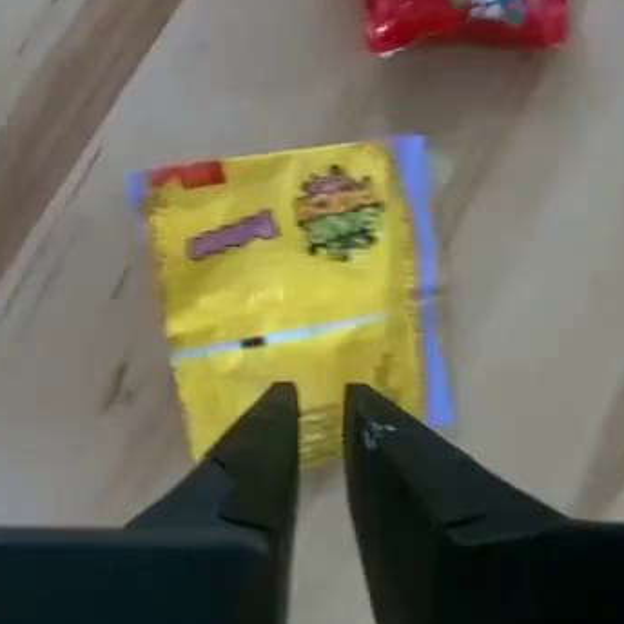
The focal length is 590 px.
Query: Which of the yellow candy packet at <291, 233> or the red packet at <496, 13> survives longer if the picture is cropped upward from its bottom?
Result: the red packet
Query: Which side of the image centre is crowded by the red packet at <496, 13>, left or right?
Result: right
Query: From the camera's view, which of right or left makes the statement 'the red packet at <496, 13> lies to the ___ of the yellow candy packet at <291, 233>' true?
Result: right
